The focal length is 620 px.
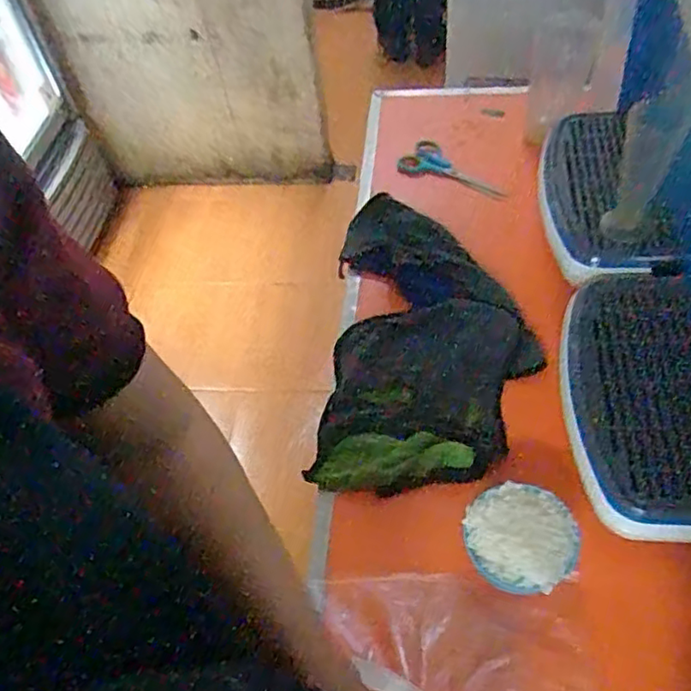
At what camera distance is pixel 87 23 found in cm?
189.6

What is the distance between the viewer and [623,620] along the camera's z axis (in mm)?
472

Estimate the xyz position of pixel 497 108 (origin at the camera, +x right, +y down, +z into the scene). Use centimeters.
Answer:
(19.5, -29.6, 81.0)

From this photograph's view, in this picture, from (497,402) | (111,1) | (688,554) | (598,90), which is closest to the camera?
(688,554)

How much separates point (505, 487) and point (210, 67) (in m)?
1.708

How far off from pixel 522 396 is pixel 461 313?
0.385 ft

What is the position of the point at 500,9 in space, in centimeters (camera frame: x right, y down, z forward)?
(16.1, -33.9, 66.4)

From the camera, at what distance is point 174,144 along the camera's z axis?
2017 mm

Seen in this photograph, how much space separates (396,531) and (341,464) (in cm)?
8.3

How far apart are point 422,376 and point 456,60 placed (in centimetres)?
44.0

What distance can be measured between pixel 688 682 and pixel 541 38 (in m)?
0.633

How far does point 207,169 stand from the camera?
2080 millimetres

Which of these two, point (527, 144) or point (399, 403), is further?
point (527, 144)

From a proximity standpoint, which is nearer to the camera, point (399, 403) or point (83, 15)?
point (399, 403)

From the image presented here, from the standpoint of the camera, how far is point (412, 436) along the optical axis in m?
0.589

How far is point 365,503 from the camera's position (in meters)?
0.560

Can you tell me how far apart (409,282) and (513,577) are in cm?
36.1

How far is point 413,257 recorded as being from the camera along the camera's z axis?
0.723 metres

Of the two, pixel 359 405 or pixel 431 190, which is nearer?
pixel 359 405

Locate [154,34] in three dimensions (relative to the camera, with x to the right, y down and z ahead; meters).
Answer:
(-0.521, -0.851, 1.865)

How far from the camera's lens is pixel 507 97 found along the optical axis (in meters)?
0.786

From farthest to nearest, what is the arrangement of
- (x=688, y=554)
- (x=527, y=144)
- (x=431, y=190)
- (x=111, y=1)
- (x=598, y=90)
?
(x=111, y=1)
(x=431, y=190)
(x=527, y=144)
(x=598, y=90)
(x=688, y=554)

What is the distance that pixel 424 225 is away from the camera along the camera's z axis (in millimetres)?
729
